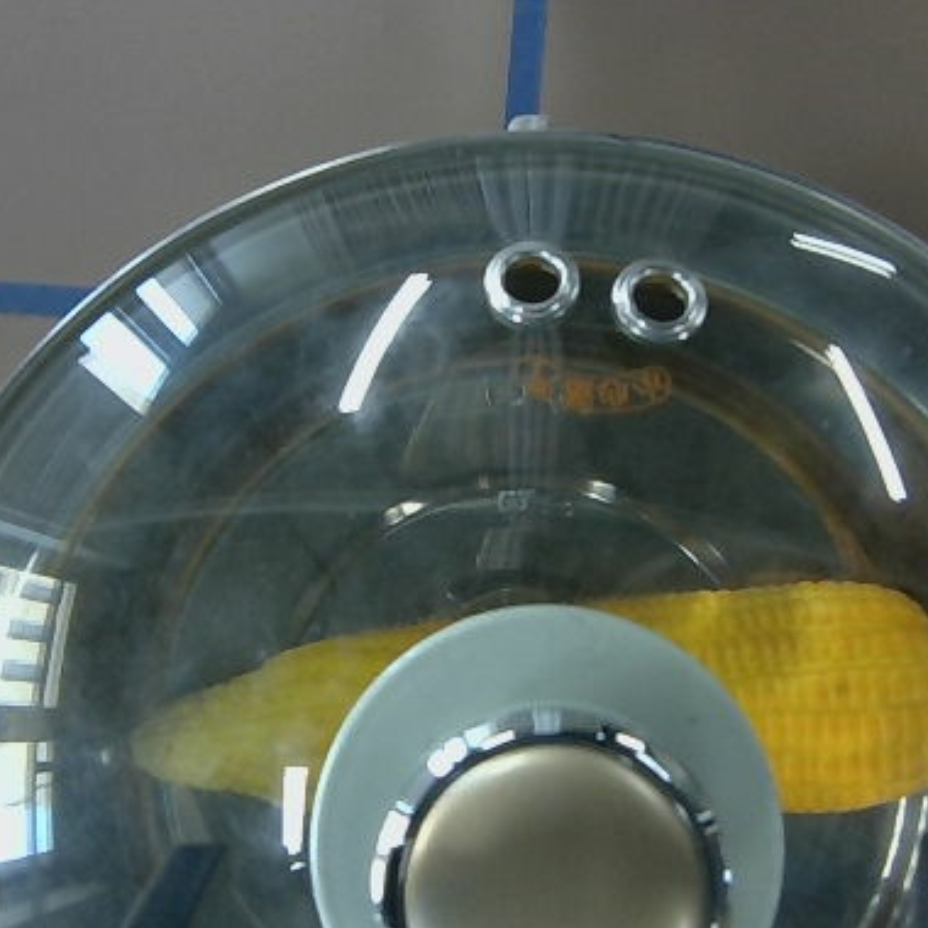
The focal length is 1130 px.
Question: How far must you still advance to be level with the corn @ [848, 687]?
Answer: roughly 0.076 m

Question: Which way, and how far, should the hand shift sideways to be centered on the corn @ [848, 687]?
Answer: 0.064 m to the right

